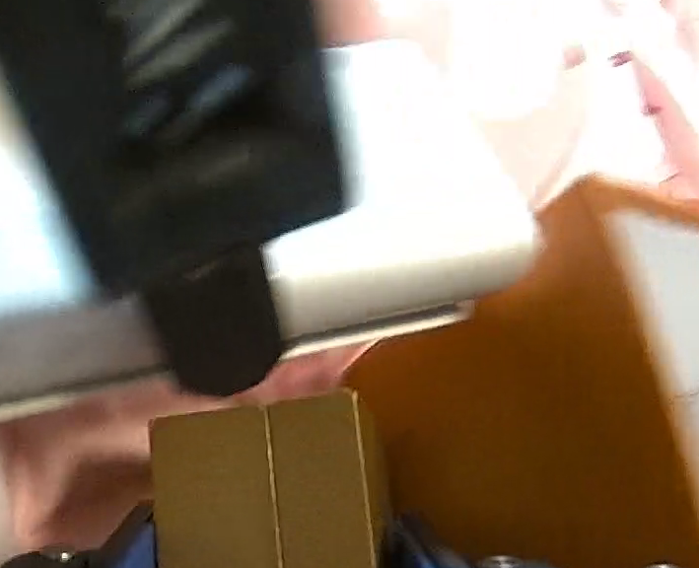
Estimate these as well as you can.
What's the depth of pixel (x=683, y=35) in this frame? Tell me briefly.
Estimated at 45.5 cm.
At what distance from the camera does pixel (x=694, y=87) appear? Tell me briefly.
It's roughly 44.0 cm from the lens.
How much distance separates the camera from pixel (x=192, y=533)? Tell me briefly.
About 12.2 cm.
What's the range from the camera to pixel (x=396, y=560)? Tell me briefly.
I'd say 12.2 cm.
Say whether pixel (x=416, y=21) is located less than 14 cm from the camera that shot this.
Nope.
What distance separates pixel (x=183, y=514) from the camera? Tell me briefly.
Its depth is about 12.4 cm.
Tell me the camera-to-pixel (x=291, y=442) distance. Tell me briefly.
The depth is 12.9 cm.
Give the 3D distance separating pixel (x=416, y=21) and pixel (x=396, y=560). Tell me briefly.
Approximately 26.4 cm.
